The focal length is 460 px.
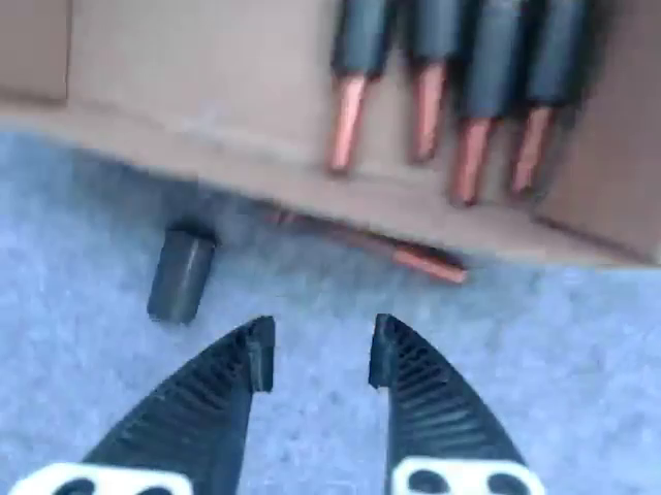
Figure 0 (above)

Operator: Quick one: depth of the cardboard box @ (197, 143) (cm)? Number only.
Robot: 16.0
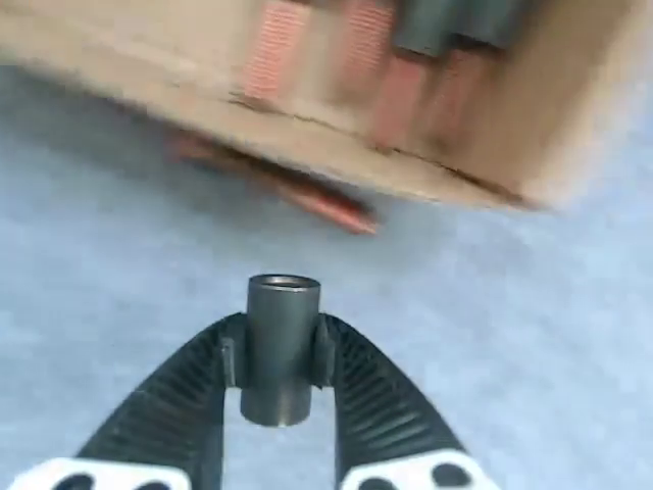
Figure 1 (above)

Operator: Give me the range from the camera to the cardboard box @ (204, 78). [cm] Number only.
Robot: 15.7
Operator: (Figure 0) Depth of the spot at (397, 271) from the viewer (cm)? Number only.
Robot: 17.0
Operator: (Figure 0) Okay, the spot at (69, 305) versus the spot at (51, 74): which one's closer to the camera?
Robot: spot at (51, 74)
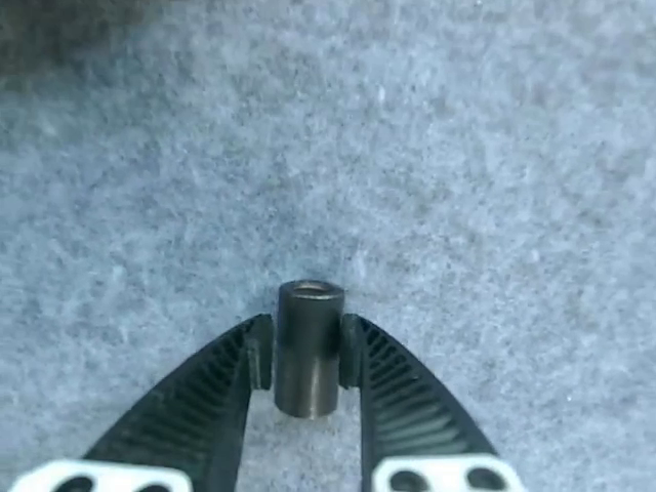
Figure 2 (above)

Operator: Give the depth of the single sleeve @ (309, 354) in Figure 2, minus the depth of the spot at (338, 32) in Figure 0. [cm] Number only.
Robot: -3.6
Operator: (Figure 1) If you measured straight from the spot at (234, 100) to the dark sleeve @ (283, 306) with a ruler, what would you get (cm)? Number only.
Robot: 8.0
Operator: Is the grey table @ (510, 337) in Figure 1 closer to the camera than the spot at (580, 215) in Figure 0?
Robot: no
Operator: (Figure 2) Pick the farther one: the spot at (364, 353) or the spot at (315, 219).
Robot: spot at (315, 219)
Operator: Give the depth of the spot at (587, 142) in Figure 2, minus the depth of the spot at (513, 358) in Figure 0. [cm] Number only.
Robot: -4.5
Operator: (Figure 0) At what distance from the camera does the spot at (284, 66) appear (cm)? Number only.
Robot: 16.2
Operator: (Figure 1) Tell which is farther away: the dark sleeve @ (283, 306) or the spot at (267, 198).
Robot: spot at (267, 198)
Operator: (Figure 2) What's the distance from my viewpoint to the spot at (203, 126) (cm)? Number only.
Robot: 12.6
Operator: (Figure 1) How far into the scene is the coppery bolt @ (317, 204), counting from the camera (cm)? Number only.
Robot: 15.8
